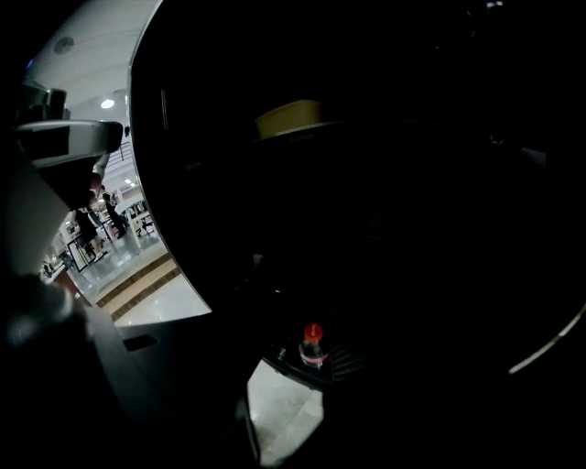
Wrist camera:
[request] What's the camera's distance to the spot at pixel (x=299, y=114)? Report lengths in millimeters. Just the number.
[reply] 132
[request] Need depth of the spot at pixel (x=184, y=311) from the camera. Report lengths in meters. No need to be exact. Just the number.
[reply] 0.93
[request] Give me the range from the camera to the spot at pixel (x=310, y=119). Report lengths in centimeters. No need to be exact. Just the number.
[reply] 13
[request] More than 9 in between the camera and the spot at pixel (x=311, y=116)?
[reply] No.
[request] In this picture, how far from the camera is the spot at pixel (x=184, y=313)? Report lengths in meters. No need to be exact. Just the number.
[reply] 0.91
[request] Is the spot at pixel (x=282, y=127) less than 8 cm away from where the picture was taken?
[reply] No.
